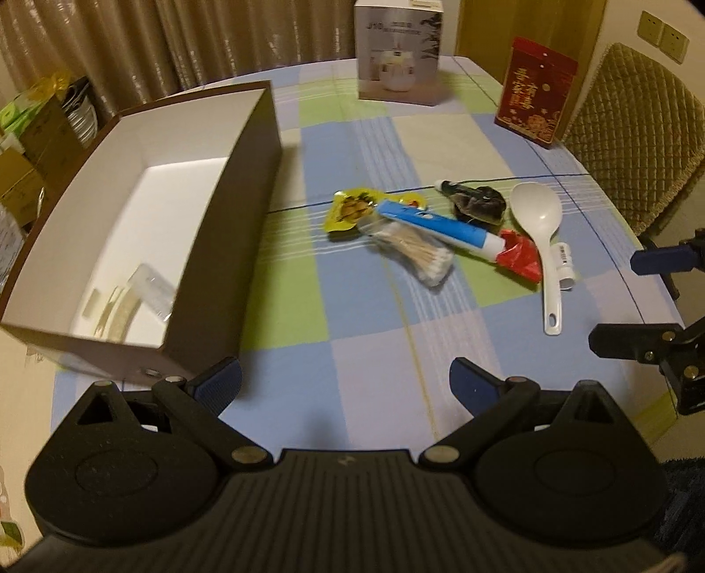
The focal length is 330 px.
Prompt: which is deeper the surface at (604, 415) or the surface at (179, 73)
Response: The surface at (179, 73).

Prompt: Do you think the surface at (287, 360) or the surface at (282, 176) is closer to the camera?
Response: The surface at (287, 360).

Prompt: In terms of depth, which comes first from the camera: the surface at (578, 221) or the surface at (425, 145)?
Response: The surface at (578, 221).

Prompt: What's the straight distance from the surface at (425, 145) over to the surface at (578, 221)?
Response: 24.7 centimetres.

